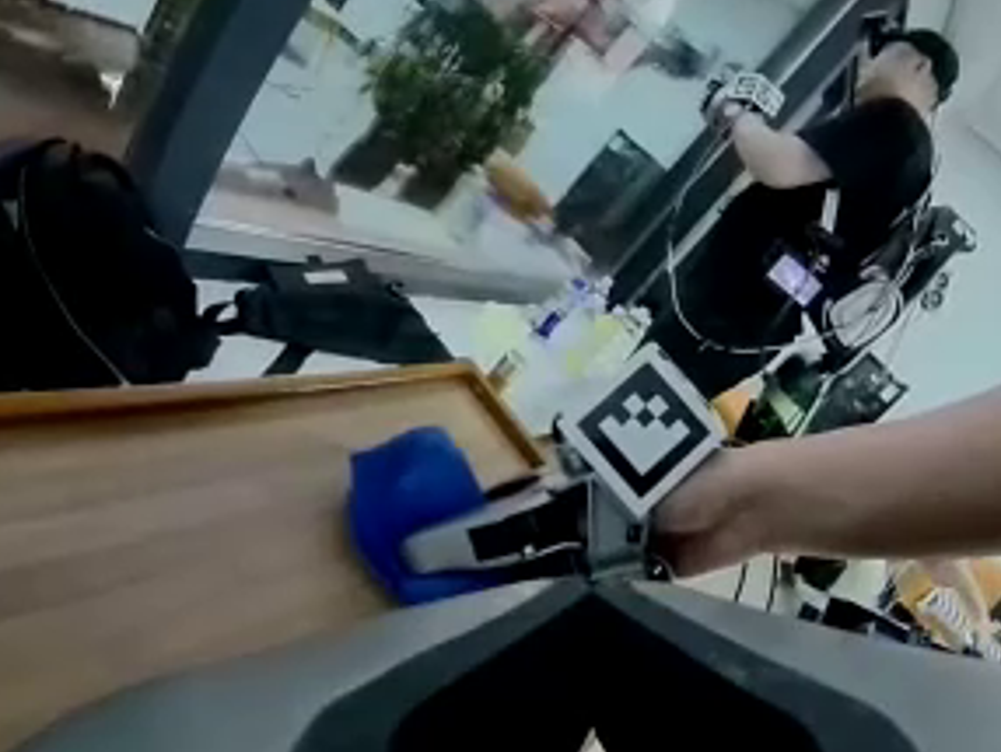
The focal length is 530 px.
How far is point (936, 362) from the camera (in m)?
3.027
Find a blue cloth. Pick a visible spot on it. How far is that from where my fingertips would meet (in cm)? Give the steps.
Where the fingertips would meet: pixel (615, 572), depth ≈ 11.0 cm
Blue cloth: pixel (414, 480), depth ≈ 29.7 cm
Ahead = object depth - fingertip depth = 29.7 - 11.0 = 18.7 cm
Right of the fingertips ≈ -10.4 cm
Down from the fingertips ≈ 3.6 cm
Total distance = √(ahead² + right² + down²) = √(18.7² + (-10.4)² + 3.6²) = 21.7 cm
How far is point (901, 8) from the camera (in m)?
1.751
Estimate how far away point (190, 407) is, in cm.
26.2
